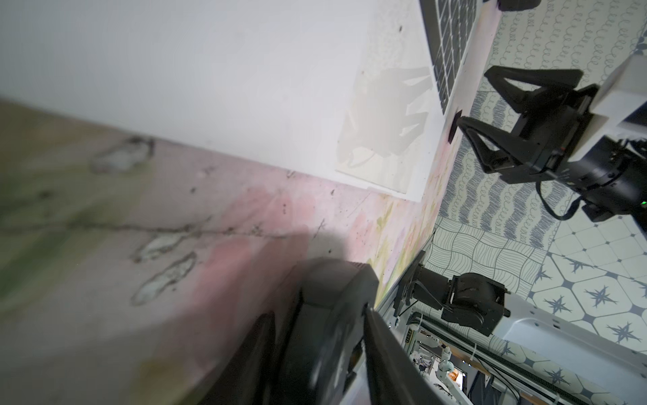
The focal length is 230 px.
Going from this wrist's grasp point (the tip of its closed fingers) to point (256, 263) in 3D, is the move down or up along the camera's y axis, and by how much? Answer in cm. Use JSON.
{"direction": "up", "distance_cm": 2.8}

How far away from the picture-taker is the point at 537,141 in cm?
24.7

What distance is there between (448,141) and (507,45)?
0.454 metres

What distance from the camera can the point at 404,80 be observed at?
127 mm

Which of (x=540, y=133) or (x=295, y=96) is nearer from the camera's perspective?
(x=295, y=96)

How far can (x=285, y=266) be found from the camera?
9.9 cm

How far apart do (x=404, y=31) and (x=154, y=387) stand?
0.158m

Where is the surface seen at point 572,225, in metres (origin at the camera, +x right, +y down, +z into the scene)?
(0.629, 0.066, 0.562)

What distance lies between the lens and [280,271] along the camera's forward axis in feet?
0.318

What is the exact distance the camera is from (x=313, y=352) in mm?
75

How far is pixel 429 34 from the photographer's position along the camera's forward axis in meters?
0.137

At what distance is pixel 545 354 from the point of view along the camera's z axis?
35.5 centimetres

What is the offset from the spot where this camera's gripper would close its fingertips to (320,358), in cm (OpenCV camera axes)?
(0.0, -0.1, -2.1)

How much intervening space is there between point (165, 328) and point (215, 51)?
6.6 centimetres

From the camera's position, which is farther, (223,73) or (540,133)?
(540,133)

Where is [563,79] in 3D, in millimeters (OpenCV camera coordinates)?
(256, -115, 237)

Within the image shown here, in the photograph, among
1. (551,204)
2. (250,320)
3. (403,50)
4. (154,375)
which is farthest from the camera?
(551,204)

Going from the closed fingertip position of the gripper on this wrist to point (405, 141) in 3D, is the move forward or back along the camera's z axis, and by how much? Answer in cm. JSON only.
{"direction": "forward", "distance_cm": 6.6}

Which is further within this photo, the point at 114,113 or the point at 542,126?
the point at 542,126

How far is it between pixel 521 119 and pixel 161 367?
40.8cm

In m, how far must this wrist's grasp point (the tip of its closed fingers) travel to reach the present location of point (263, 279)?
0.031

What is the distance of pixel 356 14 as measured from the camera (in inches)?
2.91

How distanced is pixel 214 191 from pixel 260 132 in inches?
0.76

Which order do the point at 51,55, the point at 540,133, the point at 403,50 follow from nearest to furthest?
the point at 51,55 → the point at 403,50 → the point at 540,133

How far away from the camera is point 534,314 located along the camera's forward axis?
14.24 inches

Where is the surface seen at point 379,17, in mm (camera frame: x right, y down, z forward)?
(23, -64, 86)

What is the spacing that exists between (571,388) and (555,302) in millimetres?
211
